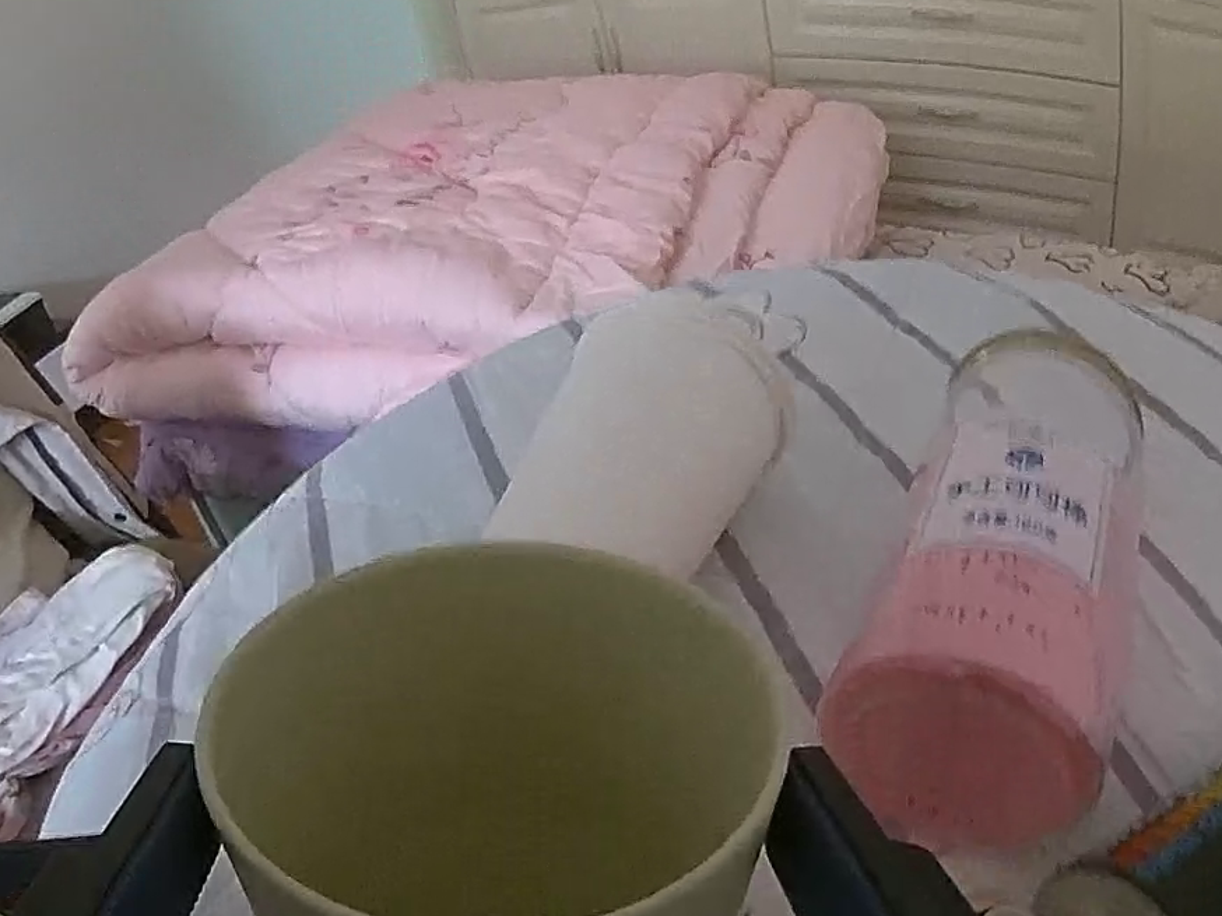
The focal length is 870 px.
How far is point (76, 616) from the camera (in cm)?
70.6
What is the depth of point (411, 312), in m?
0.87
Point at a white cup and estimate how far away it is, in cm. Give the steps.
Position in the image: (670, 413)
Opposite edges: (557, 396), (750, 492)
Apparent size = √((750 − 557)² + (492 − 396)²) = 216 px
True size ≈ 6.2 cm
Distance = focal length × true size / apparent size = 870 × 6.2 / 216 = 25.0 cm
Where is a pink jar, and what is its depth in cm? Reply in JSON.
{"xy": [965, 715], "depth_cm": 14.7}
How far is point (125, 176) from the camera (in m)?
2.26
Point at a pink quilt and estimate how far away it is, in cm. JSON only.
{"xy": [469, 217], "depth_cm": 96.8}
